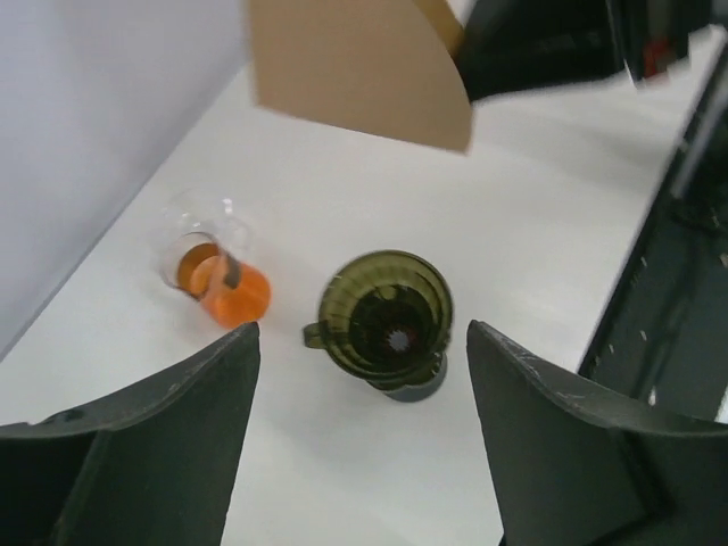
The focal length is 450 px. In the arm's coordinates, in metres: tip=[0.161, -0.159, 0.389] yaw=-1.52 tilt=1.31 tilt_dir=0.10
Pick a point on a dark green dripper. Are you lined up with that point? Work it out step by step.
Dark green dripper: pixel (385, 312)
Where the gripper would land, going straight down: (439, 430)
Gap right in the image ≈ -0.031 m
Gap up in the image ≈ 0.090 m
Image right, in the arm's axes = (cos(yaw), sin(yaw)) = (cos(-1.52), sin(-1.52)) = (0.051, -0.999)
Image up, in the arm's axes = (-sin(yaw), cos(yaw)) = (0.999, 0.051)
Move = gap right × image right + gap up × image up = -0.031 × (0.051, -0.999) + 0.090 × (0.999, 0.051) = (0.088, 0.036) m
New position = tip + move = (0.161, -0.159) + (0.088, 0.036) = (0.249, -0.123) m
Length of the move = √(0.088² + 0.036²) = 0.095 m
Lined up (within 0.02 m)? 0.095 ≥ 0.02, so no
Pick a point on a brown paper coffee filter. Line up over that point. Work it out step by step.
Brown paper coffee filter: pixel (360, 65)
Where the gripper would land, going straight down: (439, 430)
Gap right in the image ≈ 0.003 m
Gap up in the image ≈ 0.105 m
Image right, in the arm's axes = (cos(yaw), sin(yaw)) = (cos(-1.52), sin(-1.52)) = (0.051, -0.999)
Image up, in the arm's axes = (-sin(yaw), cos(yaw)) = (0.999, 0.051)
Move = gap right × image right + gap up × image up = 0.003 × (0.051, -0.999) + 0.105 × (0.999, 0.051) = (0.105, 0.002) m
New position = tip + move = (0.161, -0.159) + (0.105, 0.002) = (0.266, -0.157) m
Length of the move = √(0.105² + 0.002²) = 0.105 m
Lined up before the move (within 0.02 m)? 0.105 ≥ 0.02, so no
